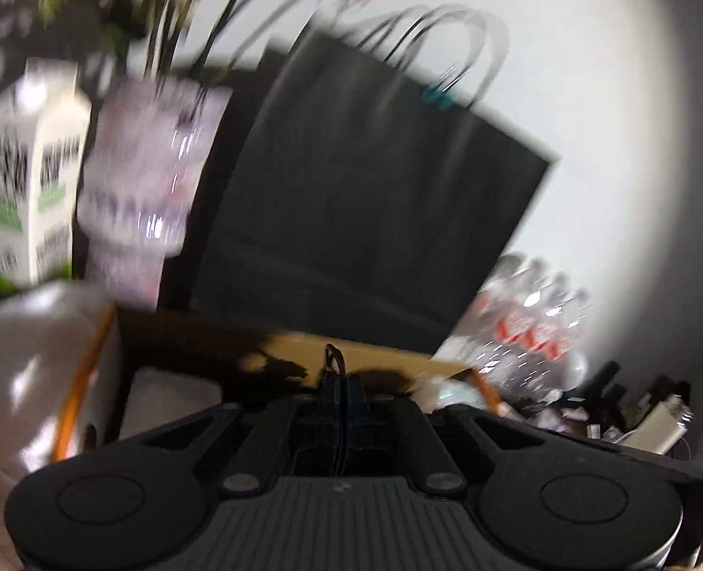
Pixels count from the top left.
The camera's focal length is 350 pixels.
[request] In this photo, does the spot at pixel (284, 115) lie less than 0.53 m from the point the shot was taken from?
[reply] Yes.
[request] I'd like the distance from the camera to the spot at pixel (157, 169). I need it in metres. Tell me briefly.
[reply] Around 0.23 m.
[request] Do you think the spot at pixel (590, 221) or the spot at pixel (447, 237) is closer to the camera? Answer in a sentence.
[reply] I'd say the spot at pixel (447, 237).
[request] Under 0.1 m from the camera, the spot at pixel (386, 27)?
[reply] No.
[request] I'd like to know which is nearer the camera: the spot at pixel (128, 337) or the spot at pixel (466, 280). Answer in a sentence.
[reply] Pretty sure it's the spot at pixel (128, 337).
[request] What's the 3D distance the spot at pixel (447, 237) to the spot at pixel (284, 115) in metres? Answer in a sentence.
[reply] The distance is about 0.17 m.
